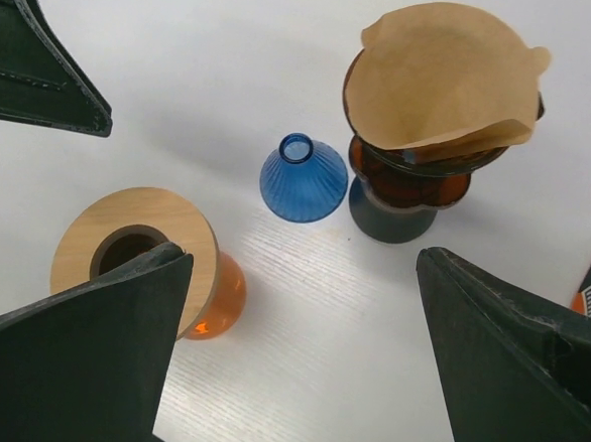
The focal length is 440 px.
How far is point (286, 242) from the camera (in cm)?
44.8
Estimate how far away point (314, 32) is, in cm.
53.1
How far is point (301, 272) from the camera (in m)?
0.437
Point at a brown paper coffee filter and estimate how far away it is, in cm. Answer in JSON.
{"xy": [443, 85], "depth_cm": 28.7}
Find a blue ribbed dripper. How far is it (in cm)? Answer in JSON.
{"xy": [303, 172], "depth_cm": 41.9}
